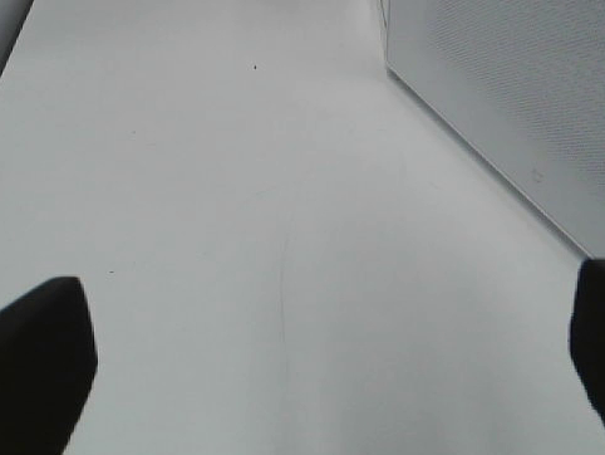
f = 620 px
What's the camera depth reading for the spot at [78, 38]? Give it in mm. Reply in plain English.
Looks like 598 mm.
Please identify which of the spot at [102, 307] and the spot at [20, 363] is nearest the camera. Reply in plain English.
The closer one is the spot at [20, 363].
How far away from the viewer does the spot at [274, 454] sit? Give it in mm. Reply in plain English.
Somewhere near 347 mm.
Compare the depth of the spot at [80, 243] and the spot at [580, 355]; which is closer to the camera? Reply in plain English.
The nearer one is the spot at [580, 355].
